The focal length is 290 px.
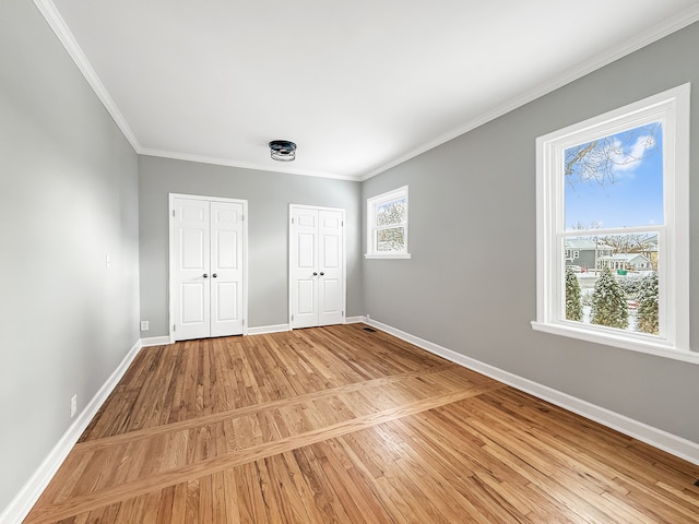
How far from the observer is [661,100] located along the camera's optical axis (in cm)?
184

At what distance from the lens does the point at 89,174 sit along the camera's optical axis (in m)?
2.26

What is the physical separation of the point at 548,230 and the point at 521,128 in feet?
3.20

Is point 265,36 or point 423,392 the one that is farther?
point 423,392

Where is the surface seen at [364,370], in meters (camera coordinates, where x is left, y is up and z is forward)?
(-0.16, -1.16, 3.13)

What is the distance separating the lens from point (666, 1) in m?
1.66

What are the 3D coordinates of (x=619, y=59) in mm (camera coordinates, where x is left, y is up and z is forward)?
(-1871, 1402, 2031)

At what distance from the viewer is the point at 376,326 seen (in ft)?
16.4

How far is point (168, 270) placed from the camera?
4.11 meters

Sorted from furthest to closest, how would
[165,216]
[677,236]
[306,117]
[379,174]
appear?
[379,174] → [165,216] → [306,117] → [677,236]

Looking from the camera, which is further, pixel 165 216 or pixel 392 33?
pixel 165 216

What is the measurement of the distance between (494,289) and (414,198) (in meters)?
1.71

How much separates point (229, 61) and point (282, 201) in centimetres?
263

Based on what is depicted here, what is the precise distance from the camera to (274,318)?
4.75 meters

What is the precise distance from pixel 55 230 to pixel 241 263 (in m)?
2.78

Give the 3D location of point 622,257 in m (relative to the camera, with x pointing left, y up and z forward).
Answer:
(-1.97, 0.04, 2.12)

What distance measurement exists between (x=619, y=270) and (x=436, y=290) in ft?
5.89

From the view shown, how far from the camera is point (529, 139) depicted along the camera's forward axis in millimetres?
2598

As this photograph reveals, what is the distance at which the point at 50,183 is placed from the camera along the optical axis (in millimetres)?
1688

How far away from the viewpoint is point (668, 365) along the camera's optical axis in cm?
182

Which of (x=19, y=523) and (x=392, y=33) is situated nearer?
(x=19, y=523)

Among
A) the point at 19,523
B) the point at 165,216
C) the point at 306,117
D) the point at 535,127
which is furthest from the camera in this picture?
the point at 165,216

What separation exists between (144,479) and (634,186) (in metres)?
3.57
